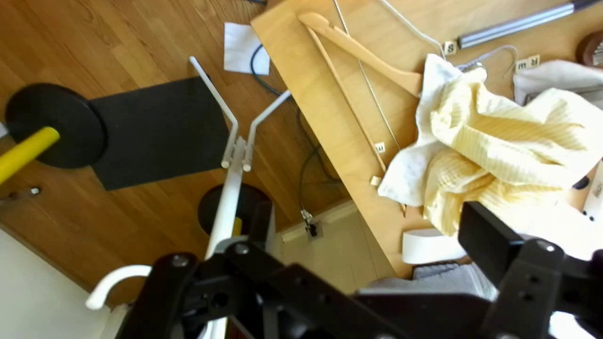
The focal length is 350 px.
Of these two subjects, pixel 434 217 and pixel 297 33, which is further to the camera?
pixel 434 217

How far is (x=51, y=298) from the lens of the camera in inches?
66.26

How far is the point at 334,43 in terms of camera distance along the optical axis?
0.53 m

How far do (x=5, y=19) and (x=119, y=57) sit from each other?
0.37 m

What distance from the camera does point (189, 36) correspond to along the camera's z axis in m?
1.23

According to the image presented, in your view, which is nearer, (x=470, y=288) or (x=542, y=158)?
(x=542, y=158)

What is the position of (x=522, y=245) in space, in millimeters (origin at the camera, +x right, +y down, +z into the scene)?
(75, 25, 119)

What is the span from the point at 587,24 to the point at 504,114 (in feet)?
0.63

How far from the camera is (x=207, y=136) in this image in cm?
141.6

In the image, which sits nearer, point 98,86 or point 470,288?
point 470,288

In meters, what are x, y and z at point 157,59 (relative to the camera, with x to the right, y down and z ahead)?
(-0.538, -0.412, 1.266)

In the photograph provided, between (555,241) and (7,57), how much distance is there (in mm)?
1784

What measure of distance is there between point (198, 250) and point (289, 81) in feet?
4.61

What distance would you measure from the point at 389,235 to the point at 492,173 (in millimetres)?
273

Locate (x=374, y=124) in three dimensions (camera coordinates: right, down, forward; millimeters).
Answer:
(125, -84, 611)

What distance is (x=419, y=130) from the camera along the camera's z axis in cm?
58.3

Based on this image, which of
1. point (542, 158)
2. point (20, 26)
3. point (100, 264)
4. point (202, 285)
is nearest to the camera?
point (202, 285)

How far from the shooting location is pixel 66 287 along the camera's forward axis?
1778 millimetres

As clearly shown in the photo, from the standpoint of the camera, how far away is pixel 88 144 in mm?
1403

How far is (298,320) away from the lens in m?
0.09

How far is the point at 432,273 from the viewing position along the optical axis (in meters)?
0.79

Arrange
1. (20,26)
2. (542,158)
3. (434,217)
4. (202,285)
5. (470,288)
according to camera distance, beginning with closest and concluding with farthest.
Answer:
1. (202,285)
2. (542,158)
3. (434,217)
4. (470,288)
5. (20,26)

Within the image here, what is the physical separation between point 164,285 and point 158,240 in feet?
5.82
